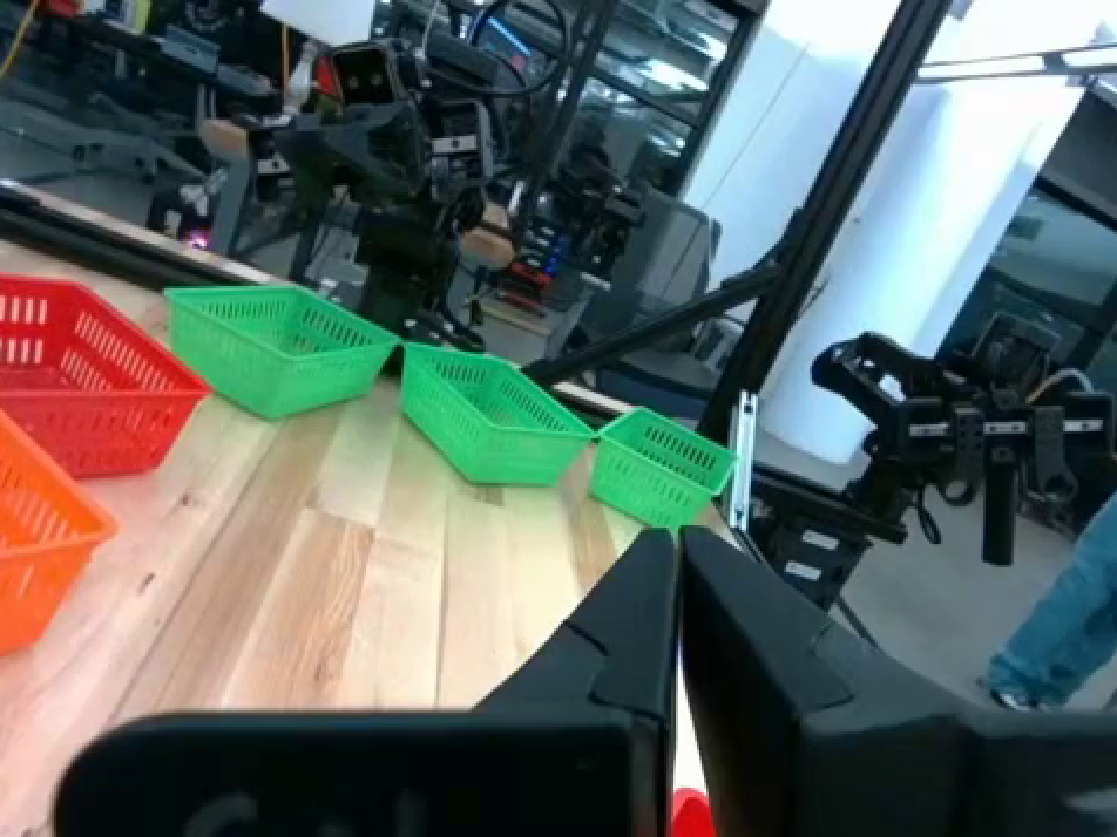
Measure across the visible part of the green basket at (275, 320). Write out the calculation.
Actual span ≈ 16.2 cm
Edge pixels: (168, 295), (363, 393)
Apparent span = √((363 - 168)² + (393 - 295)²) = 218 px
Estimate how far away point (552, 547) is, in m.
0.551
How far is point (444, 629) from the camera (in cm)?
40.8
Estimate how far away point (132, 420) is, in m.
0.393
